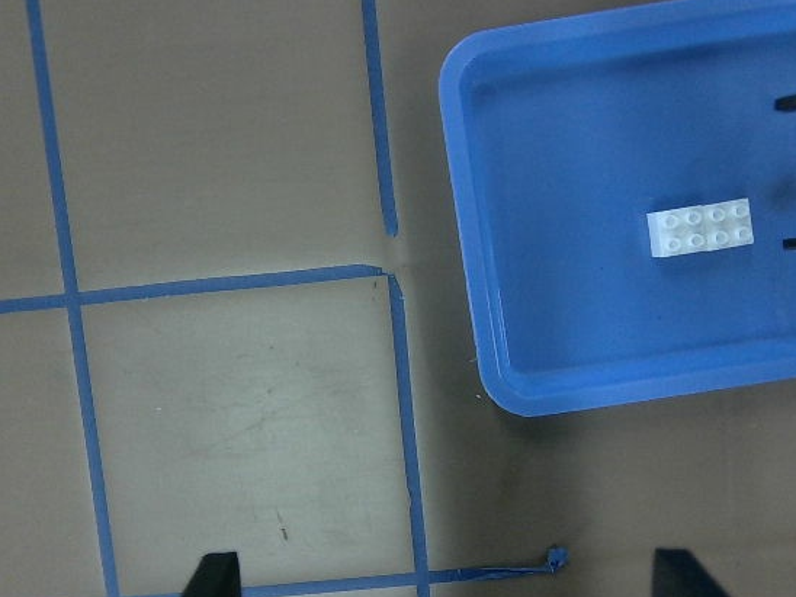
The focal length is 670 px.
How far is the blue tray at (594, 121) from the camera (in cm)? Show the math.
Physical size ≈ 26.6 cm
Edges: (644, 6), (700, 389)
Size in pixels = √((700 - 644)² + (389 - 6)²) = 387 px
Distance from the camera = focal length · physical size / size in pixels = 670 · 26.6 / 387 = 46.1 cm
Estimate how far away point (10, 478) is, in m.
0.52
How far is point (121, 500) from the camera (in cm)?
52.1
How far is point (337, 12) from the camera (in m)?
0.48
